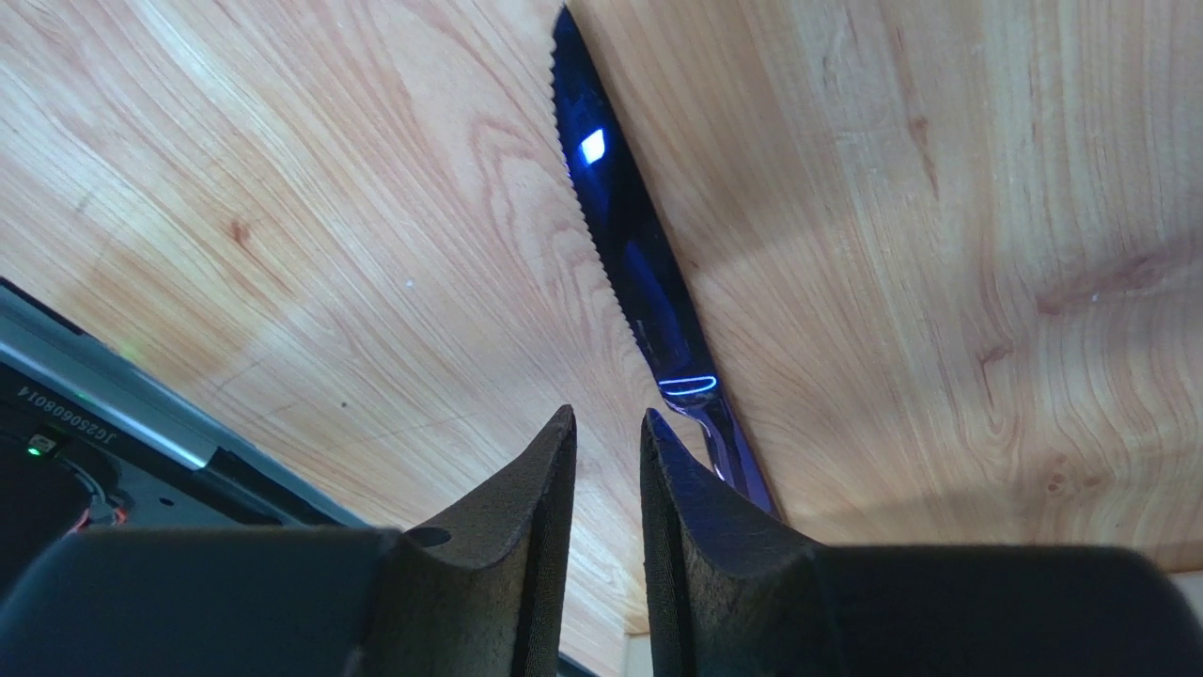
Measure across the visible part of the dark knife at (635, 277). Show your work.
True span ≈ 1.8 cm
Edge pixels: (614, 287), (674, 262)
Apparent span = sqrt((674 - 614)^2 + (287 - 262)^2) = 65 px
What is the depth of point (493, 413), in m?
0.211
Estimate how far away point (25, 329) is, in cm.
21.0
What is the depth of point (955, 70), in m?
0.116
